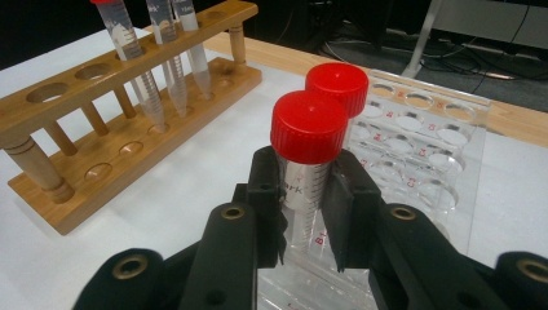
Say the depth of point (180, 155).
24.8 centimeters
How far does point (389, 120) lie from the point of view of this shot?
16.8 centimeters
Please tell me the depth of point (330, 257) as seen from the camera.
9.0 centimeters
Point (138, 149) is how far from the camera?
23.4 centimeters
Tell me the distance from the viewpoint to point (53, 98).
17.7 centimeters
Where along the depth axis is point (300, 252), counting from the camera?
9.2 centimeters
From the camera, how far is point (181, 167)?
23.9 centimeters
